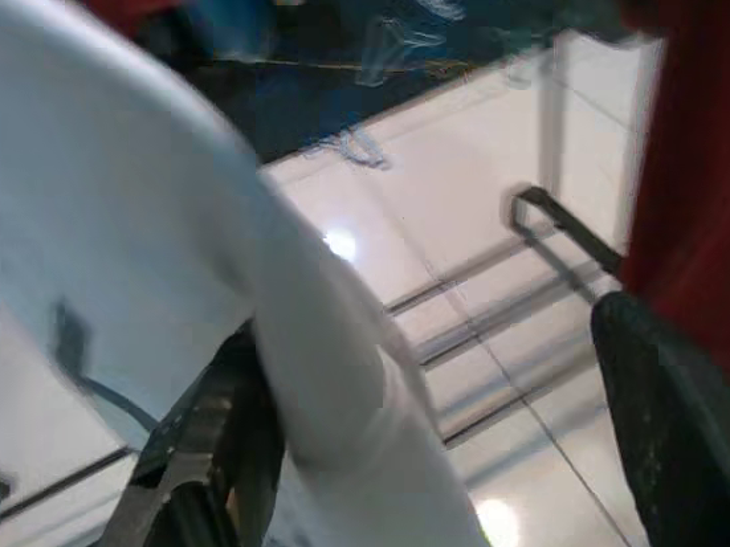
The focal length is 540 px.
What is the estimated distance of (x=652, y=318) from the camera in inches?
3.35

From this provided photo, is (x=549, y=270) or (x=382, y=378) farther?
(x=549, y=270)

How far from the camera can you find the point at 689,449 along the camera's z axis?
6.8 centimetres

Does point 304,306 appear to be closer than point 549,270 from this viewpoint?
Yes

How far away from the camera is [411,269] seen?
0.94 m

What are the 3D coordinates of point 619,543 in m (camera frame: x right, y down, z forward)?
(0.310, 0.330, 0.650)

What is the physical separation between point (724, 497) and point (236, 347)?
0.07 meters

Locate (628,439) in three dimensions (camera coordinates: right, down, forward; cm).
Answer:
(4.2, 2.7, 8.5)

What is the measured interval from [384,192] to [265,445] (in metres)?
1.00

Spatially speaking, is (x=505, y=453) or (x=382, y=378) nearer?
(x=382, y=378)

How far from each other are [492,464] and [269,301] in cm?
72.7

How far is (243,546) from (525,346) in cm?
78.7

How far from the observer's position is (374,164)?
1123 mm

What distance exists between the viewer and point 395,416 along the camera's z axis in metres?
0.09

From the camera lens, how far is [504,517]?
2.265 ft

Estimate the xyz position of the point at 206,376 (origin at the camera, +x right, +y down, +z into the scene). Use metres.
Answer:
(-0.022, 0.015, 0.077)

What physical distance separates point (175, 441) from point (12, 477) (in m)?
0.95

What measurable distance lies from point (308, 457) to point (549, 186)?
3.178 ft

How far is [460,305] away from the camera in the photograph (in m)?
0.88

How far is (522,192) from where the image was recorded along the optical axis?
884 mm

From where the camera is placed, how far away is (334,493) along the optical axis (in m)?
0.10
